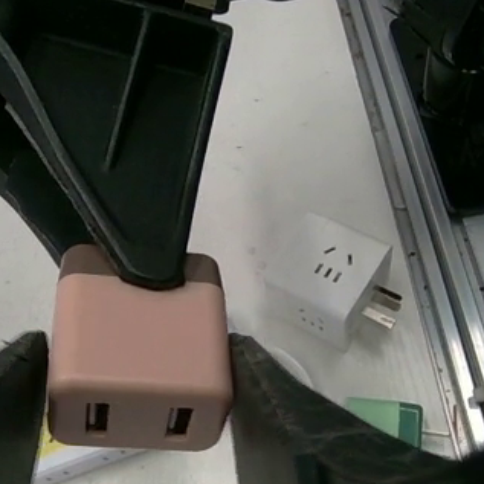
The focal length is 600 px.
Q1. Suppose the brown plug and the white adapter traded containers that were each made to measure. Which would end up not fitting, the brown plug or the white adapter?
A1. the white adapter

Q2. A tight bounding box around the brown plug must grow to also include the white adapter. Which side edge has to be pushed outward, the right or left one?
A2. right

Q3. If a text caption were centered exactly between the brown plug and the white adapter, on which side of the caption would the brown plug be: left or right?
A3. left

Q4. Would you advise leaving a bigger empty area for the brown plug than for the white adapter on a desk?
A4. no

